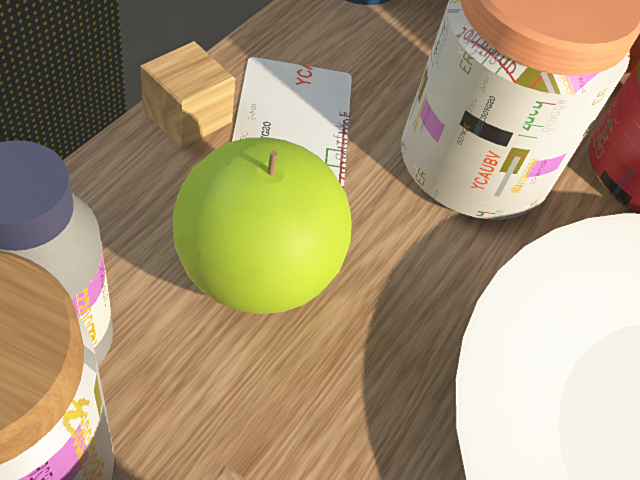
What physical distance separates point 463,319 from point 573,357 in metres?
0.046

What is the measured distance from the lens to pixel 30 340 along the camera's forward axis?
18.1 centimetres

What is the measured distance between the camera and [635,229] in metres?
0.335

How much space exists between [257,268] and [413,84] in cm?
17.9

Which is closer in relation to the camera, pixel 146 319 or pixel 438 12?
pixel 146 319

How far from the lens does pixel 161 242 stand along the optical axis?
31.6cm

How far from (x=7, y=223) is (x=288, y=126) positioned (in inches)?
7.17

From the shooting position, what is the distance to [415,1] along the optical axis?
0.439 m

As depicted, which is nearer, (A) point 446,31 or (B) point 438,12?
(A) point 446,31

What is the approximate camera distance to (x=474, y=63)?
0.287 meters

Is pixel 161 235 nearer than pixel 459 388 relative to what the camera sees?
No

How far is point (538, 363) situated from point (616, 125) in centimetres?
12.8

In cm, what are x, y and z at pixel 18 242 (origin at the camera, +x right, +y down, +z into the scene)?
(-8.4, 0.1, 21.1)

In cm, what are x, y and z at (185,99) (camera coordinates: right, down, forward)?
(-5.8, -6.0, 32.5)

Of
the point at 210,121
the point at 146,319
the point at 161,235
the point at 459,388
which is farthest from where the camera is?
the point at 210,121

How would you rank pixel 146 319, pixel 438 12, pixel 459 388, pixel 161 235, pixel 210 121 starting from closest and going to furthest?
1. pixel 459 388
2. pixel 146 319
3. pixel 161 235
4. pixel 210 121
5. pixel 438 12

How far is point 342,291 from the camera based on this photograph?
31.6cm

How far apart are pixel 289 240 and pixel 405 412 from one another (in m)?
0.084

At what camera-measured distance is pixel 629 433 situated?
11.54 inches

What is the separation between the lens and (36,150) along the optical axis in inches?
8.64

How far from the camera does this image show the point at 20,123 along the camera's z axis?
865mm

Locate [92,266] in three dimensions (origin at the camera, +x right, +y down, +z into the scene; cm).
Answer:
(-7.1, 0.8, 23.6)

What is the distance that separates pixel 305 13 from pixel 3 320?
0.932 ft
